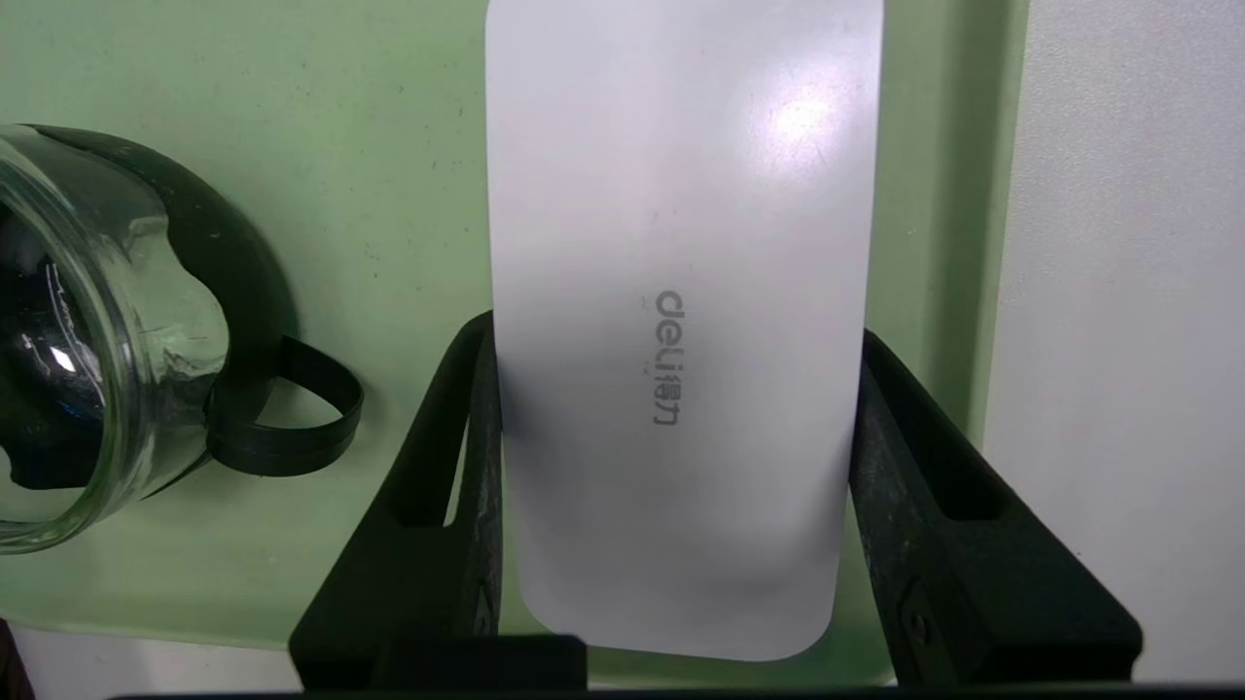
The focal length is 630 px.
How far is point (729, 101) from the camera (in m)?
0.089
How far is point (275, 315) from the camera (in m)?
0.138
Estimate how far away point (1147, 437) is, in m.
0.125
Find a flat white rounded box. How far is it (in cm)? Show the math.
Pixel: (682, 243)
Edge pixels: (495, 330), (862, 330)
Apparent size = 862 − 495 = 367 px
Physical size ≈ 5.8 cm
Distance from the camera = focal length × physical size / apparent size = 630 × 5.8 / 367 = 10.0 cm
